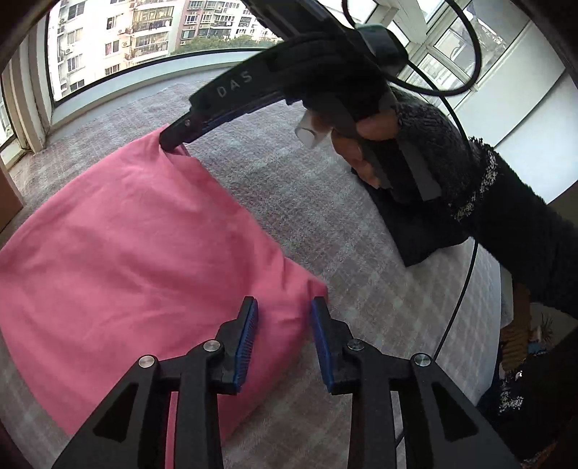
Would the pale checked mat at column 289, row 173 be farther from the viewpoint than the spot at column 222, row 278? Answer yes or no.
Yes.
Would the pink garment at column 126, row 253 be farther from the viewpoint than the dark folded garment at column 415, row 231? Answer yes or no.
No.
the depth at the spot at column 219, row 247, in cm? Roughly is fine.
14 cm.
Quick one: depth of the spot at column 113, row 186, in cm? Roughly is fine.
13 cm.
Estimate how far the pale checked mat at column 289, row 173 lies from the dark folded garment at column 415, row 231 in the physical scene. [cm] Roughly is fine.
16 cm.
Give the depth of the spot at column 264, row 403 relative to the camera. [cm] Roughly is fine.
12 cm.
